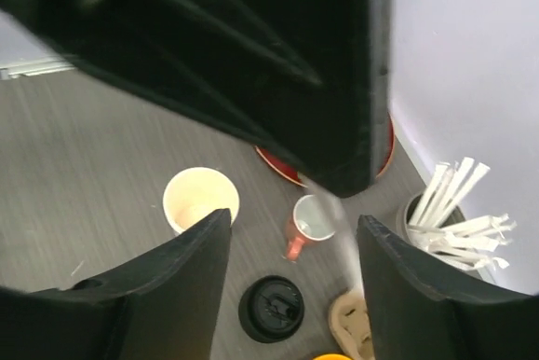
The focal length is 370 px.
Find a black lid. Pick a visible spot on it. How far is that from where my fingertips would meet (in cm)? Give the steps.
Where the fingertips would meet: at (292, 222), depth: about 14.9 cm
Black lid: at (272, 305), depth: about 50.0 cm
Ahead = object depth - fingertip depth = 50.0 - 14.9 = 35.1 cm
Right of the fingertips: about -3.4 cm
Down from the fingertips: about 15.6 cm
Distance = sqrt(ahead^2 + right^2 + down^2) = sqrt(35.1^2 + (-3.4)^2 + 15.6^2) = 38.6 cm
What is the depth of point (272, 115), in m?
0.078
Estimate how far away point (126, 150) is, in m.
0.565
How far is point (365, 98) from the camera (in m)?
0.071
